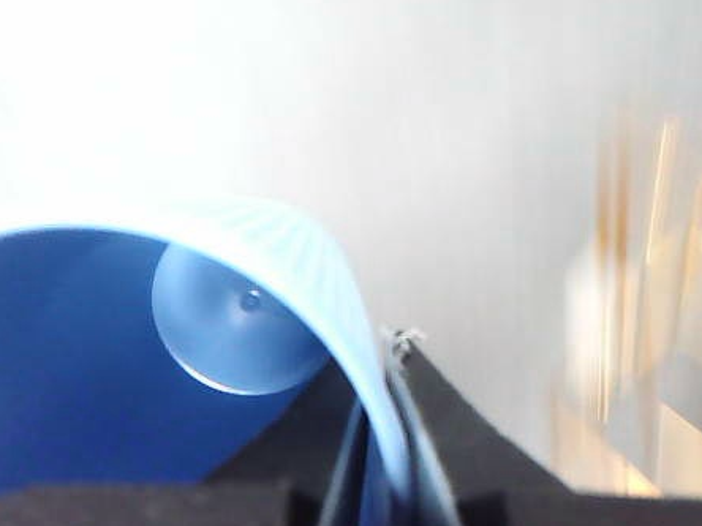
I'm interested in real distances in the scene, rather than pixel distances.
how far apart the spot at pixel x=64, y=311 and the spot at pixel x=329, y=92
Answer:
roughly 21.1 inches
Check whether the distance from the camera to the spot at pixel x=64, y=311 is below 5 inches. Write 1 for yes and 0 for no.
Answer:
0
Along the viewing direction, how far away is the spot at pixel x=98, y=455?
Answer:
roughly 6.7 inches
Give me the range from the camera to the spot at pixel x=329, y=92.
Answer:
roughly 26.4 inches
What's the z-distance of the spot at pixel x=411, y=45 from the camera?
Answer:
roughly 26.6 inches
